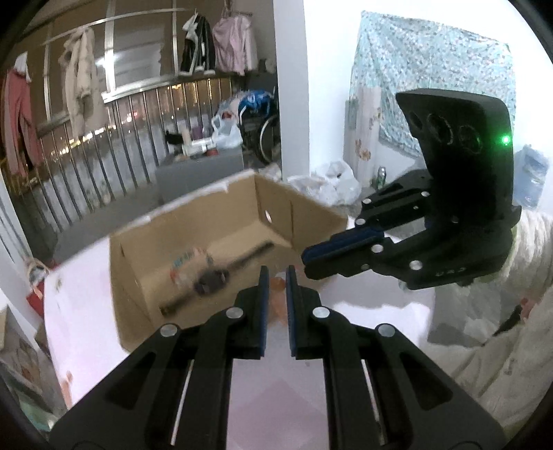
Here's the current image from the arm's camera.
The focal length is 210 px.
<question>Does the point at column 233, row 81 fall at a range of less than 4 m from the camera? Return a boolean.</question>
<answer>true</answer>
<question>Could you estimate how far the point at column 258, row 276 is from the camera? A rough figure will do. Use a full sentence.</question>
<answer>The camera sees the point at column 258, row 276 at a depth of 0.35 m.</answer>
